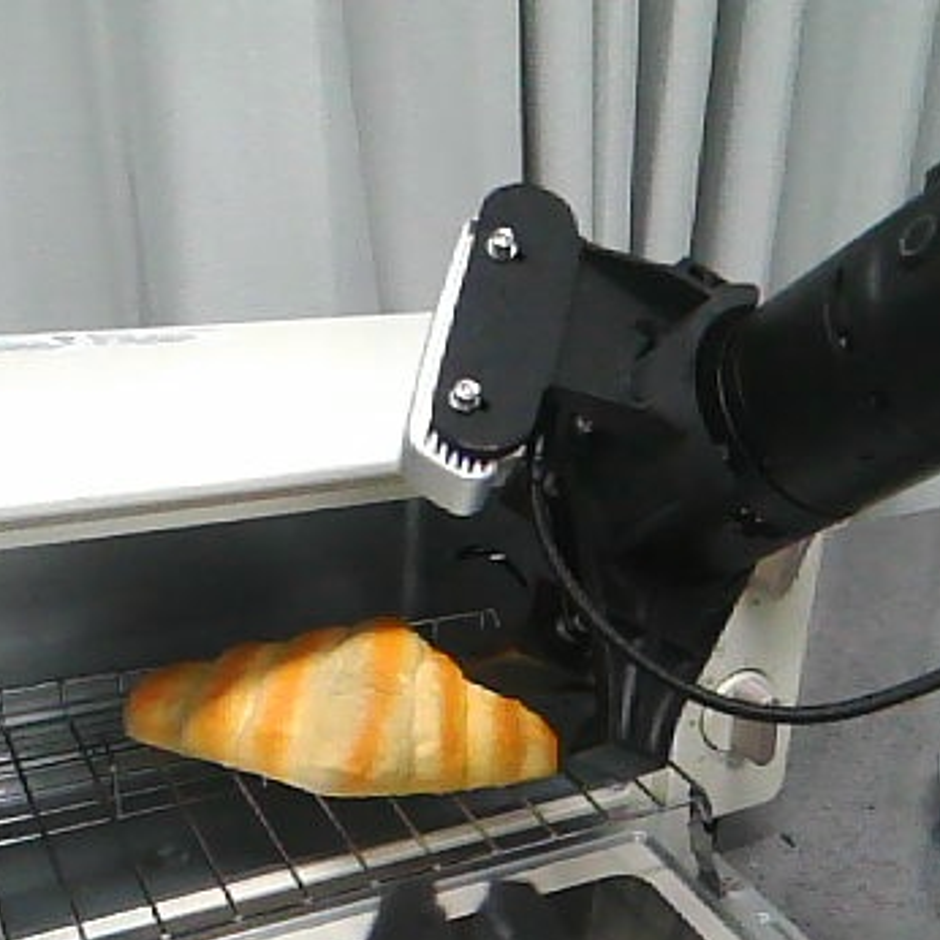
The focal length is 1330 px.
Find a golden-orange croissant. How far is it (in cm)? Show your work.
Position in the image: (338, 713)
Edge pixels: (126, 707), (525, 707)
Size in pixels = 525 - 126 = 399 px
Real size ≈ 14.5 cm
Distance = focal length * real size / size in pixels = 1330 * 14.5 / 399 = 48.3 cm
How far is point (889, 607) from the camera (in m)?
0.852
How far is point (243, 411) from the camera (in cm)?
46.4
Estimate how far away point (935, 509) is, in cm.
102.1
